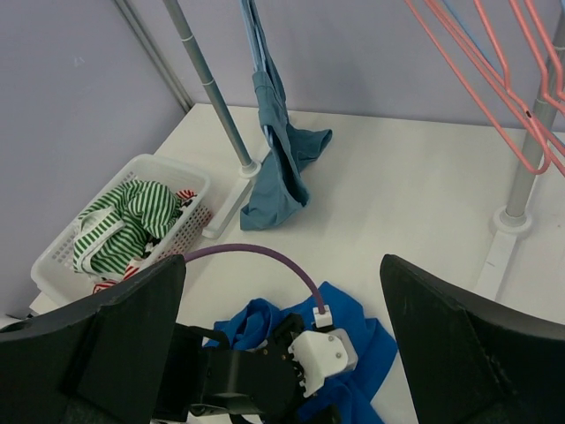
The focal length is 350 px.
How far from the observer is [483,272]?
517 mm

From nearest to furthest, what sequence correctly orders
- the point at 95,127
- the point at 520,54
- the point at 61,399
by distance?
1. the point at 61,399
2. the point at 520,54
3. the point at 95,127

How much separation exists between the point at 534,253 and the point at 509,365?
0.578m

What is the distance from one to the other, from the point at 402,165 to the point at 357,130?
0.496 ft

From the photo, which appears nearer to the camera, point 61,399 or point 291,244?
point 61,399

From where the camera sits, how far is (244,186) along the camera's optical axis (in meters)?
0.770

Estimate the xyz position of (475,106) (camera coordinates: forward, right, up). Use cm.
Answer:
(68.0, 37.6, 21.7)

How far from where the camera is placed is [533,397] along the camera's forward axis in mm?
60

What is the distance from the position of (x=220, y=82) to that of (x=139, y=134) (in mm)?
274

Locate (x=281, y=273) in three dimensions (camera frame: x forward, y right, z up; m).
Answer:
(0.637, -0.009, -0.106)

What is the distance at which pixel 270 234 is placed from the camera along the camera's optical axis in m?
0.694

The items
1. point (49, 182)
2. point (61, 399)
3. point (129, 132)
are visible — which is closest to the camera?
point (61, 399)

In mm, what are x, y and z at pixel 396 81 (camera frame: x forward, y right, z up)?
(710, 229, 277)

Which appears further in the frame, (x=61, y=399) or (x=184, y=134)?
(x=184, y=134)

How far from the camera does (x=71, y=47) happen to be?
77.6cm

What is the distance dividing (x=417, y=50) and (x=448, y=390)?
26.80 inches

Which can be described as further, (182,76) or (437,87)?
(182,76)

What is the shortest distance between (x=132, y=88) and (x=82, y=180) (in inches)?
11.03

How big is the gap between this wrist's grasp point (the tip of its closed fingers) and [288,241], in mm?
525

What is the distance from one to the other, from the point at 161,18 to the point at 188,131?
285 millimetres

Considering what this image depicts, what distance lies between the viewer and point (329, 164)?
75.9cm

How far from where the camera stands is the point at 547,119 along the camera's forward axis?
384mm

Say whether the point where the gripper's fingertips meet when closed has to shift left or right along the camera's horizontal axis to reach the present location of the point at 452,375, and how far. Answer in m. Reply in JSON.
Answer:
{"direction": "right", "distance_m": 0.044}

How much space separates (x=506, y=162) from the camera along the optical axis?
2.081 feet

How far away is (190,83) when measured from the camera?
1010 mm

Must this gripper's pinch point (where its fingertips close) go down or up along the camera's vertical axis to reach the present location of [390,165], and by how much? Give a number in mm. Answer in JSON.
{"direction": "up", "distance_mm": 122}

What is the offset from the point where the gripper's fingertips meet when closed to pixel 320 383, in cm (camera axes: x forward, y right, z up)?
(20.8, 3.7, -15.5)
